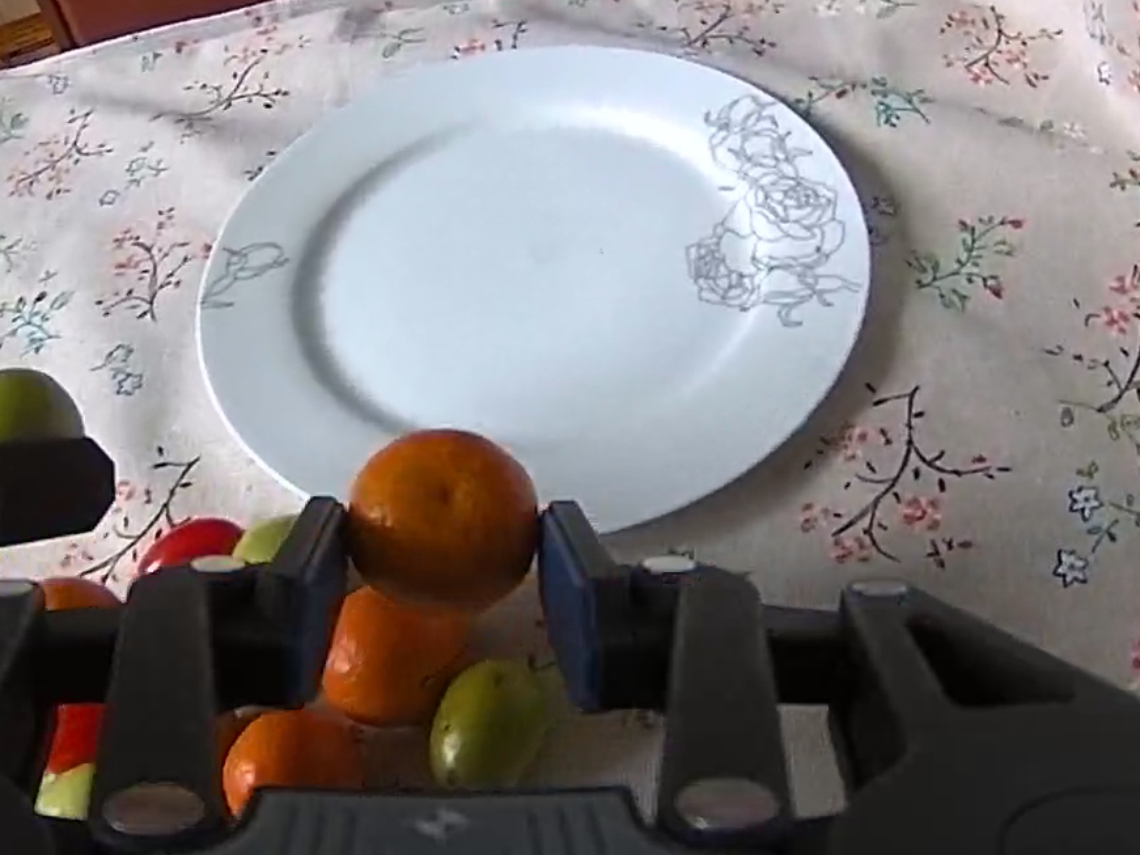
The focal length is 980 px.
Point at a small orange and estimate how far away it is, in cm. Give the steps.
Position in the image: (440, 508)
Endpoints: (430, 604), (456, 431)
Size in the image = √((456 − 430)² + (604 − 431)²) = 175 px
True size ≈ 2.6 cm
Distance = focal length × true size ÷ size in the image = 980 × 2.6 ÷ 175 = 14.6 cm
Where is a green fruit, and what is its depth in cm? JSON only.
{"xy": [491, 720], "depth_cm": 18.6}
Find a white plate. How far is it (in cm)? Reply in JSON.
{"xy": [593, 259], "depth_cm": 29.4}
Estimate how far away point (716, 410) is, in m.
0.24
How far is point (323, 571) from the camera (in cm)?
11.9
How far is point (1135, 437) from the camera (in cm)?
20.6
